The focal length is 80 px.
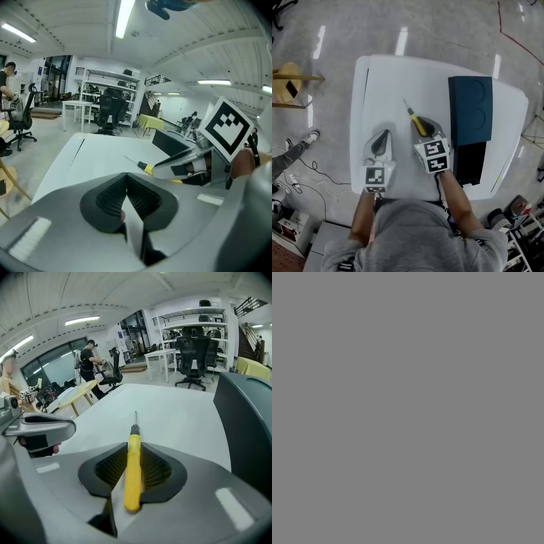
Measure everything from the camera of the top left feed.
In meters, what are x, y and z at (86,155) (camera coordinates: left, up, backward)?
(0.129, -0.054, -0.186)

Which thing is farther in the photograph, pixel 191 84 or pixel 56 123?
pixel 191 84

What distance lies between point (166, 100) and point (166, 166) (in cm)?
661.6

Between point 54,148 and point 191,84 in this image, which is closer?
point 54,148

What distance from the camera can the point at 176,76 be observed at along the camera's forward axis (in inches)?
125.15

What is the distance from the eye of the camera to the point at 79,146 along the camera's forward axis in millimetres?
210

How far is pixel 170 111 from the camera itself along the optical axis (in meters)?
5.546

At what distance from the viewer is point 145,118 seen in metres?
2.601

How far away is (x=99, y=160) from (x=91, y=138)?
11.7cm

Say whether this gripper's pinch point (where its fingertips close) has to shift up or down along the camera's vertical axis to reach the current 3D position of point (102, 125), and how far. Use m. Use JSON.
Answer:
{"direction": "up", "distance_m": 0.251}

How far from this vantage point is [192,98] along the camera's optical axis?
4.162 meters

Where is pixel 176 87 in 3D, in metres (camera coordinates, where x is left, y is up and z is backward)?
(-2.677, 3.062, -4.487)

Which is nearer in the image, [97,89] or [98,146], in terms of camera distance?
[98,146]

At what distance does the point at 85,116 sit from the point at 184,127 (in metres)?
4.559

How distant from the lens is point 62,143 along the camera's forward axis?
4.029 ft

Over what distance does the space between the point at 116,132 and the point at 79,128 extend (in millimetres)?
1111

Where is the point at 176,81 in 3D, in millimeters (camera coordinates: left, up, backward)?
(-2055, 2647, -3321)

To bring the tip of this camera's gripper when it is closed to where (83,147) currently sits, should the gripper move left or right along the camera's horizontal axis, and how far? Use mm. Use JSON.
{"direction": "left", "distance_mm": 150}

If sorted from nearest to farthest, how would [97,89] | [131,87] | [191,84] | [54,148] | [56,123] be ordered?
[54,148] → [56,123] → [97,89] → [131,87] → [191,84]

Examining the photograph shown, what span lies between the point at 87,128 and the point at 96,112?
0.814 metres

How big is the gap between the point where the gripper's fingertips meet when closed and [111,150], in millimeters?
150

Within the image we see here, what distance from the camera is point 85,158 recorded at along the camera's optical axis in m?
0.178

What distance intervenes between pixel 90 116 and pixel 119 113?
134.1cm

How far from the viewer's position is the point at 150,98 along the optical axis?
18.384ft

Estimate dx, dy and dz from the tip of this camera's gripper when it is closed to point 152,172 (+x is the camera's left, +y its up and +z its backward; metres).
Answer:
(-0.038, -0.021, -0.042)

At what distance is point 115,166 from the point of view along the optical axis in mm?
190

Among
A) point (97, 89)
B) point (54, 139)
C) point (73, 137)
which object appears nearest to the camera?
point (73, 137)
